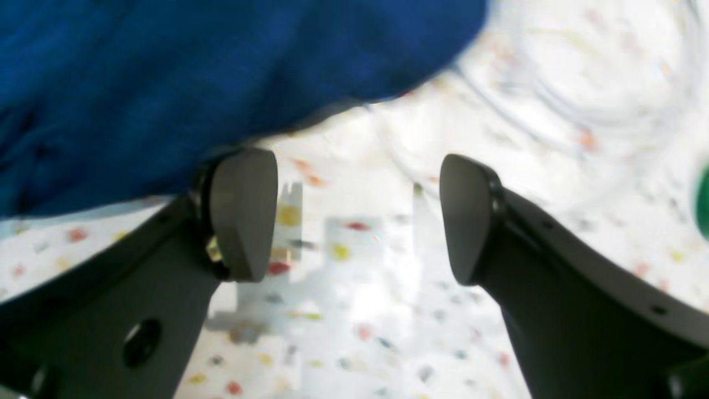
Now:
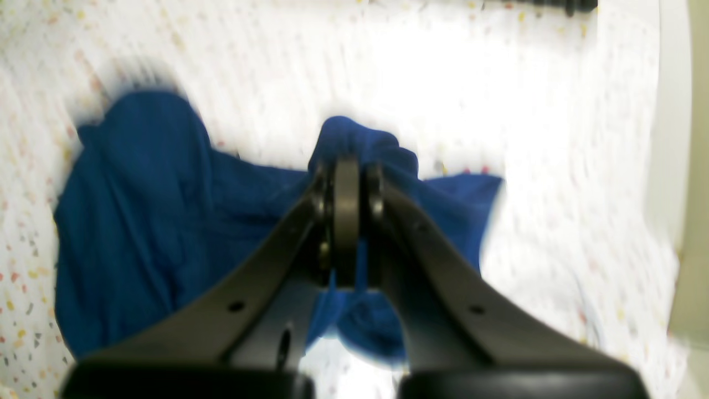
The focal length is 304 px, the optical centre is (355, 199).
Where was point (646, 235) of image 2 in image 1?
out of view
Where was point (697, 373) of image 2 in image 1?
out of view
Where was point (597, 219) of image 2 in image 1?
out of view
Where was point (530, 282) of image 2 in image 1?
out of view
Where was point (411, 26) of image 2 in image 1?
out of view
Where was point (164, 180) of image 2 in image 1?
out of view
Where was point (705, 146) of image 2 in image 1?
out of view
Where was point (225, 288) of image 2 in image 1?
on the gripper
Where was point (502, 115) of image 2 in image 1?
out of view
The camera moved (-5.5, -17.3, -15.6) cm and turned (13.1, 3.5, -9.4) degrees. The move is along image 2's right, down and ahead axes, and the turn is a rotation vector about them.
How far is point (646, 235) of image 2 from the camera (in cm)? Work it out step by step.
Same point in image 1: out of view, so can't triangulate
Depth by eye ~ 35.8 cm
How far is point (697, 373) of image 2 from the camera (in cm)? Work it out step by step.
Same point in image 1: out of view, so can't triangulate
Depth by eye ~ 34.6 cm
